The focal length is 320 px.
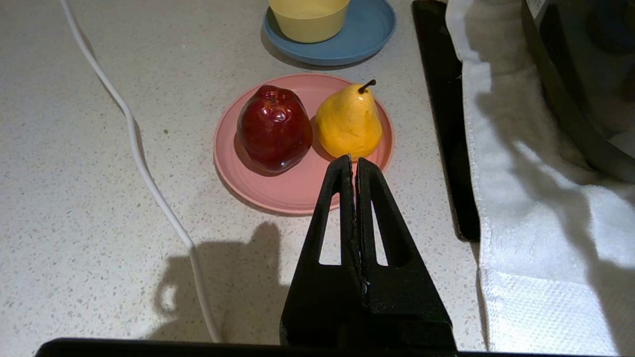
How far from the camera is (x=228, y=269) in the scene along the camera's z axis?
31.2 centimetres

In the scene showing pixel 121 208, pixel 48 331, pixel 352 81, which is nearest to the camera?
pixel 48 331

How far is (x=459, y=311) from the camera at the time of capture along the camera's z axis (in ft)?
0.959

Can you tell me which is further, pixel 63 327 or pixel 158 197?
pixel 158 197

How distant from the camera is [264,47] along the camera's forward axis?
0.503 metres

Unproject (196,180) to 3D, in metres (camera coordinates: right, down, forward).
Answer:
(-0.141, -0.003, 0.367)

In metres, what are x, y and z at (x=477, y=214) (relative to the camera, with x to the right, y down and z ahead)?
(0.166, 0.033, 0.338)

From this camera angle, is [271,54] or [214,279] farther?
[271,54]

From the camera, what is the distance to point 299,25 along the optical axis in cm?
46.4

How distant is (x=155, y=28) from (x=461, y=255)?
1.856 feet

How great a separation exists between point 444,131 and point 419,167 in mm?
66

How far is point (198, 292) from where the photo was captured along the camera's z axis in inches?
11.76

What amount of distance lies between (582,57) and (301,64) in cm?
33.9

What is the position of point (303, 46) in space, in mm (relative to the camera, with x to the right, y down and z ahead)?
(-25, -208, 492)

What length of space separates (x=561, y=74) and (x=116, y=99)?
0.550 meters

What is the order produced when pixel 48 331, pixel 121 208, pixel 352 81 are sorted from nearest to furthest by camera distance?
pixel 48 331 → pixel 121 208 → pixel 352 81

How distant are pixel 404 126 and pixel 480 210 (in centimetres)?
14.3

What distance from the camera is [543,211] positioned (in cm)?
33.0

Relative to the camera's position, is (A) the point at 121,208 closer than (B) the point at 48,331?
No

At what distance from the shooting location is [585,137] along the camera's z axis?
13.08 inches

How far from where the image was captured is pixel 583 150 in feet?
1.136

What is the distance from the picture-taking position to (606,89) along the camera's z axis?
310 mm

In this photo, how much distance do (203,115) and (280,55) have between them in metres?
0.158
